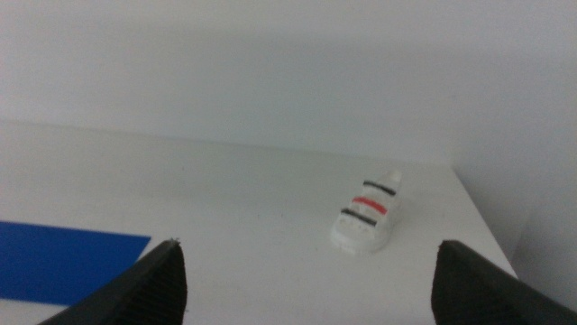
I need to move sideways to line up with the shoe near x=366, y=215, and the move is 7.5 cm right.
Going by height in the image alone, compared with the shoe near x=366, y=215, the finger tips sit lower.
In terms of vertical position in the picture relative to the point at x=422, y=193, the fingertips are further down.
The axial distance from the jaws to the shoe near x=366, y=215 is 27.7 cm.
